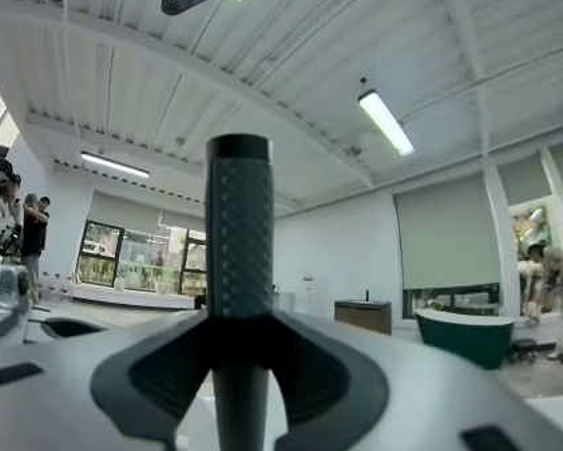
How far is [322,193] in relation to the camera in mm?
4190

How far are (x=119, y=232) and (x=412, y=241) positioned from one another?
230.08 inches

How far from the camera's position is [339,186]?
3.916 metres

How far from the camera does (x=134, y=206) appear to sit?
402.0 centimetres

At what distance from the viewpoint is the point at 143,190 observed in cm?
399.2

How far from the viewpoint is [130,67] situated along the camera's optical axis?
1.268 m

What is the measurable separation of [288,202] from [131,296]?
4049 mm

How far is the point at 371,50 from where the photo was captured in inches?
52.87

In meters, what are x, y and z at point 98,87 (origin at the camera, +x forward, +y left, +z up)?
(1.359, 1.957, 1.521)

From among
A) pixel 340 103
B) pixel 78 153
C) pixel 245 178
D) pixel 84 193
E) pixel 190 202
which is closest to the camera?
pixel 245 178

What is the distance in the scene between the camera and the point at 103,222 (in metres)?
3.493

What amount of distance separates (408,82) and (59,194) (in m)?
6.160

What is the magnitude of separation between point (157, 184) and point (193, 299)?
9.540 ft

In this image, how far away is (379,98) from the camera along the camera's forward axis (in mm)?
1515

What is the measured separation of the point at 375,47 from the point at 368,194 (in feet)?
8.766

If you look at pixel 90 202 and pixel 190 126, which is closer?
pixel 190 126

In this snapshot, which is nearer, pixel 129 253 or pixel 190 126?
pixel 190 126

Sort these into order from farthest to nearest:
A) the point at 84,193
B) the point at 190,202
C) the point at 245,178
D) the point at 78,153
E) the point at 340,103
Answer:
the point at 190,202
the point at 84,193
the point at 78,153
the point at 340,103
the point at 245,178

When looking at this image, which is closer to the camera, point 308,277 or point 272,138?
point 272,138

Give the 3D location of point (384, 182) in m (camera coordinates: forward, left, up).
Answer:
(3.282, -1.755, 0.696)

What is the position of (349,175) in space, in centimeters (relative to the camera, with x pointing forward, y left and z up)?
(350.7, -122.2, 85.8)

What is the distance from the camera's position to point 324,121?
7.308 ft

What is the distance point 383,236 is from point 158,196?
484.7 centimetres
